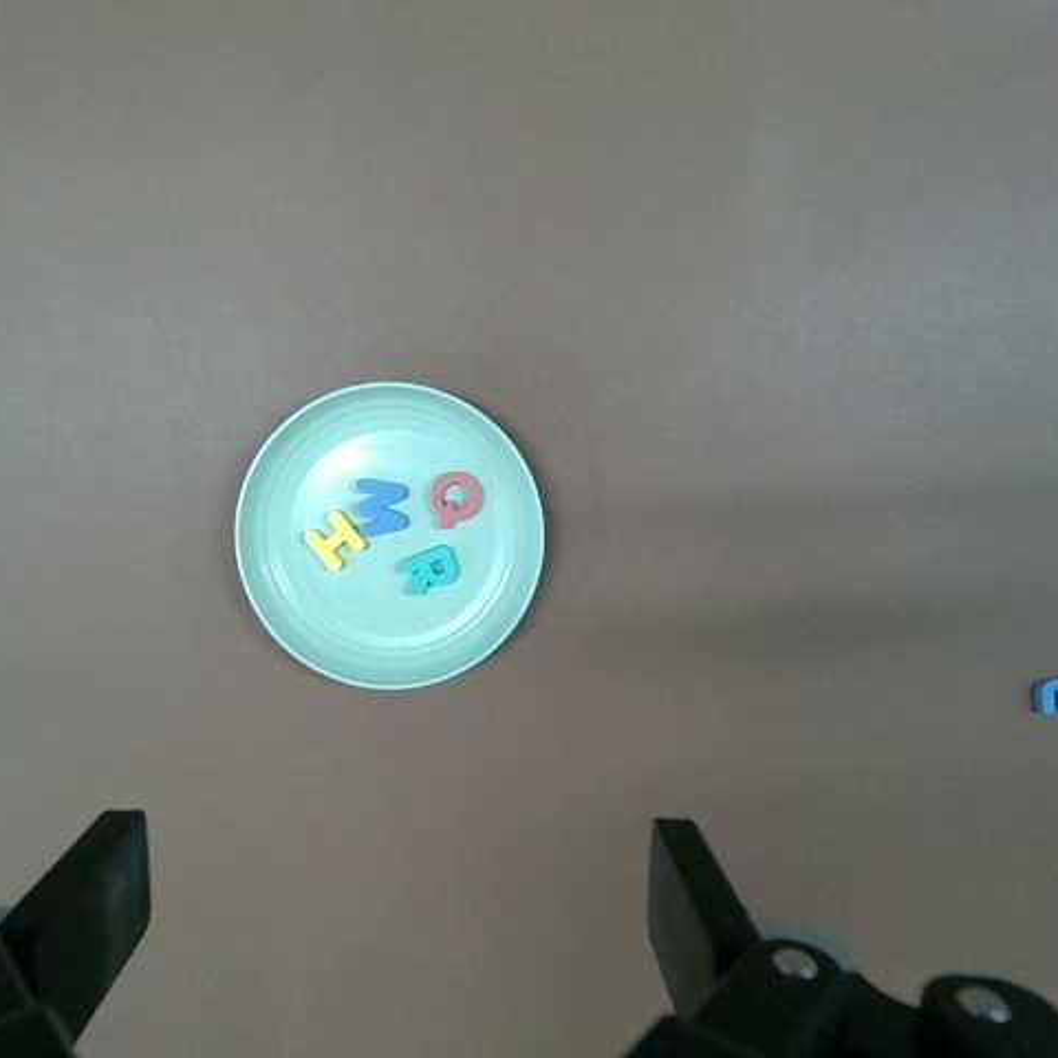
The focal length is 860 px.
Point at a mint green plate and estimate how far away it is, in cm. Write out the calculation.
Position in the image: (355, 622)
Edges: (236, 535), (543, 535)
Size in pixels = 543 − 236 = 307 px
True size ≈ 19.8 cm
Depth = focal length × true size ÷ size in pixels = 860 × 19.8 ÷ 307 = 55.5 cm
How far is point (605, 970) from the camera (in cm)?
61.3
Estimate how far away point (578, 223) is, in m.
0.55
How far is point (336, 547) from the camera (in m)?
0.57
